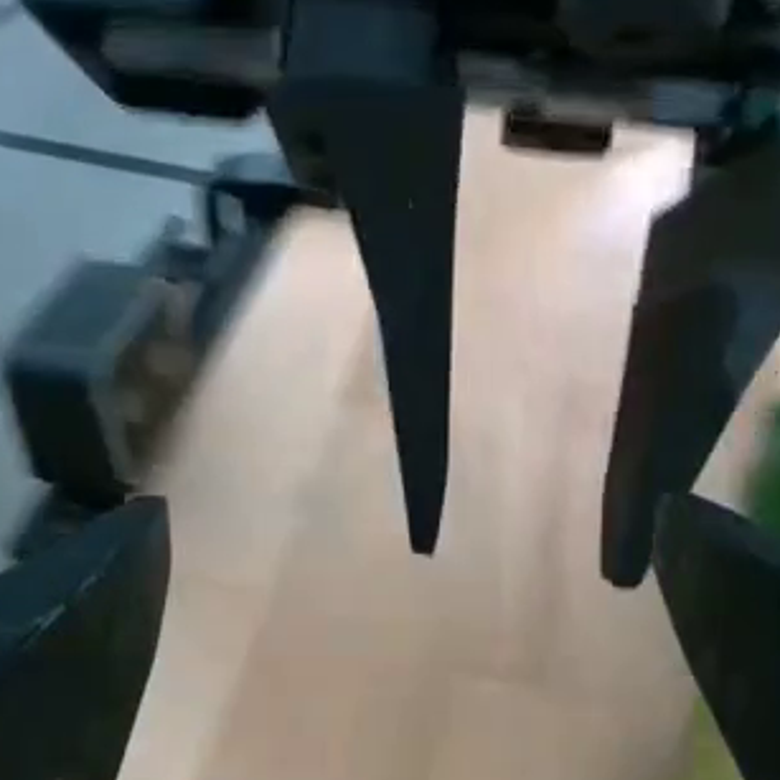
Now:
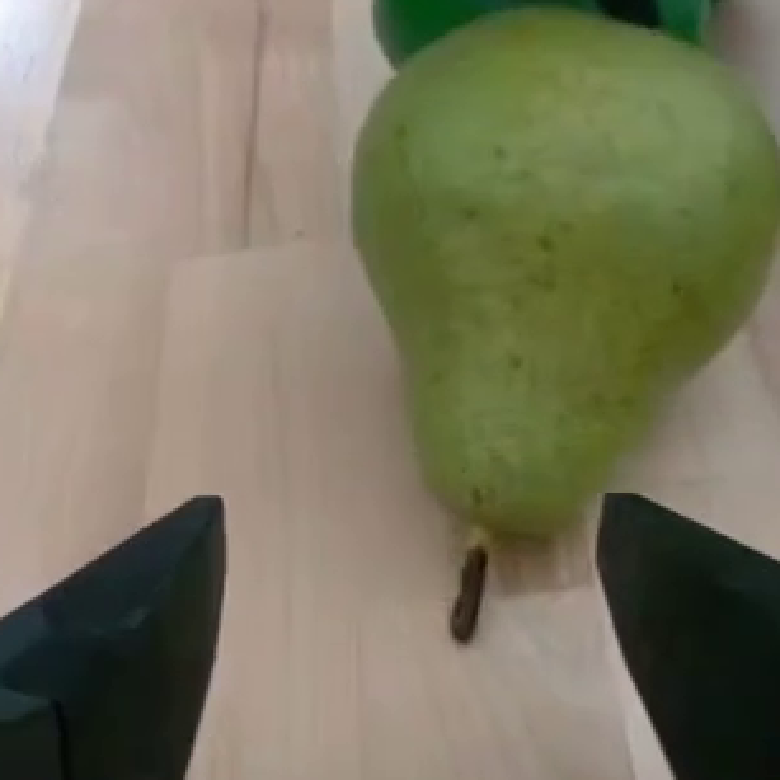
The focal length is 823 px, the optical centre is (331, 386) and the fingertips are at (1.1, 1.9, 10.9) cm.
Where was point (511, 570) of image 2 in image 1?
out of view
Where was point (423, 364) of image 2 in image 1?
out of view
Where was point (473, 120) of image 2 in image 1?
out of view
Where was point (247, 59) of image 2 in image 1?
[551, 446]
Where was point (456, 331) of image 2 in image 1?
out of view
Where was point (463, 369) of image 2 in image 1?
out of view
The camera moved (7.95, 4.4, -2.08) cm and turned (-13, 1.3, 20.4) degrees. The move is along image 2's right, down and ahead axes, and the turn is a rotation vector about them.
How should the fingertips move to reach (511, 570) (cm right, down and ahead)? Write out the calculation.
Same point in image 1: out of view, so can't triangulate
Estimated depth ≈ 16.2 cm
Right of the camera = (x - centre x) * depth / focal length = (511 - 331) * 16.2 / 823 = 3.5 cm
Down from the camera = (y - centre y) * depth / focal length = (570 - 386) * 16.2 / 823 = 3.6 cm
From the fingertips = (right, down, depth) - fingertips = (3.5, 3.6, 16.2) - (1.1, 1.9, 10.9) = (2.4, 1.7, 5.3) cm
Between the fingers? no
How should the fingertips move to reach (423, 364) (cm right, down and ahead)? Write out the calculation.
Same point in image 1: out of view, so can't triangulate
Estimated depth ≈ 14.8 cm
Right of the camera = (x - centre x) * depth / focal length = (423 - 331) * 14.8 / 823 = 1.7 cm
Down from the camera = (y - centre y) * depth / focal length = (364 - 386) * 14.8 / 823 = -0.4 cm
From the fingertips = (right, down, depth) - fingertips = (1.7, -0.4, 14.8) - (1.1, 1.9, 10.9) = (0.6, -2.3, 3.9) cm
Between the fingers? no
